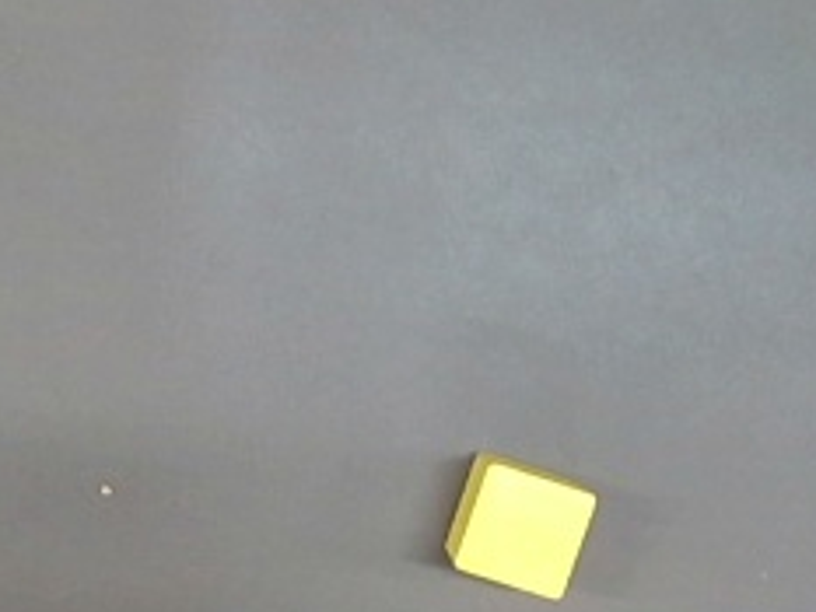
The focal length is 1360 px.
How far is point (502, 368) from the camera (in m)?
0.63
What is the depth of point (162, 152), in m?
0.61
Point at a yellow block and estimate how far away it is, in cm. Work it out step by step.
Position in the image: (523, 519)
Endpoints: (458, 506), (578, 546)
Apparent size = √((578 − 458)² + (546 − 506)²) = 126 px
True size ≈ 5.5 cm
Depth = focal length × true size / apparent size = 1360 × 5.5 / 126 = 59.4 cm
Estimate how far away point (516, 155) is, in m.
0.61
